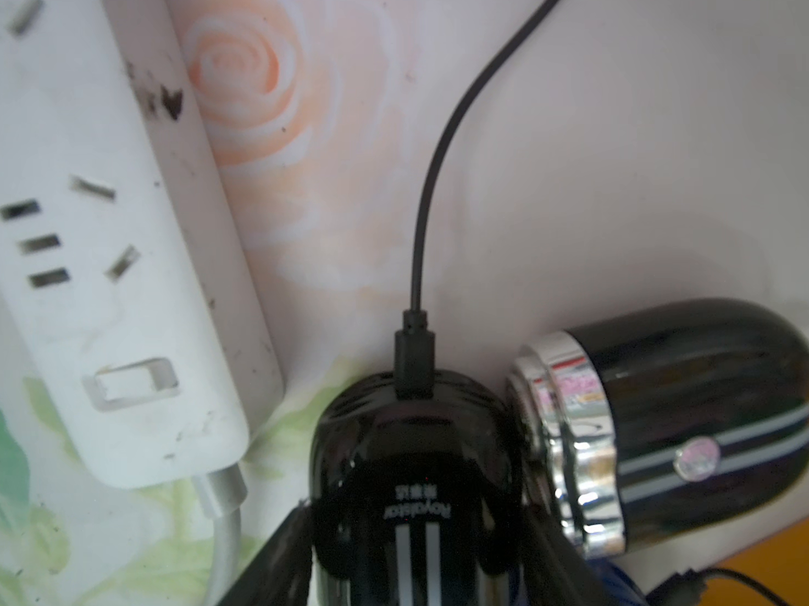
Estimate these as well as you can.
- Tell me if the power strip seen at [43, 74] is further right than the fingers. Reply YES or NO.
- NO
